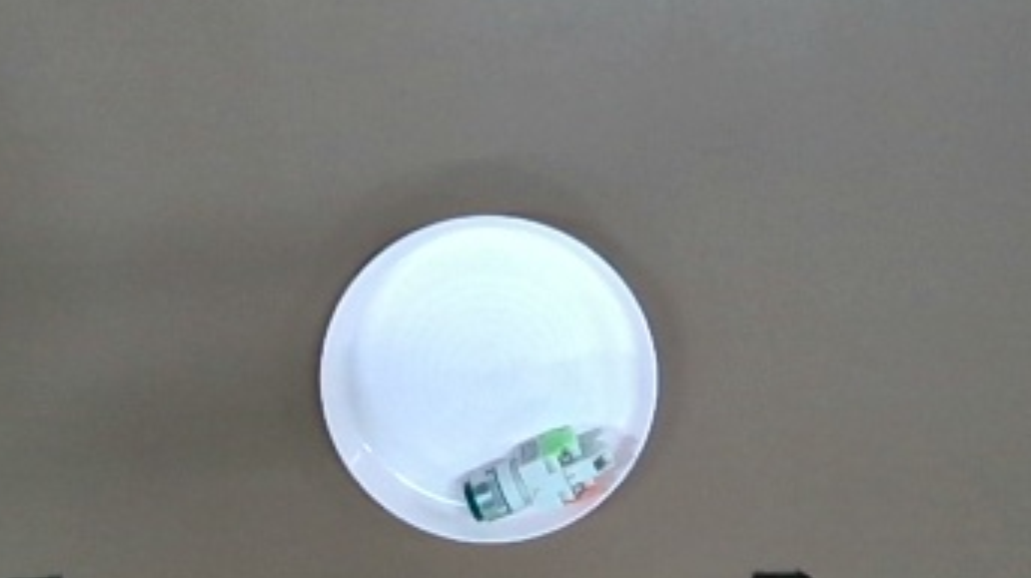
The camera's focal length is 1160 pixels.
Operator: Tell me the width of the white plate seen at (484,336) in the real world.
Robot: The physical width of the white plate seen at (484,336) comes out to 183 millimeters.
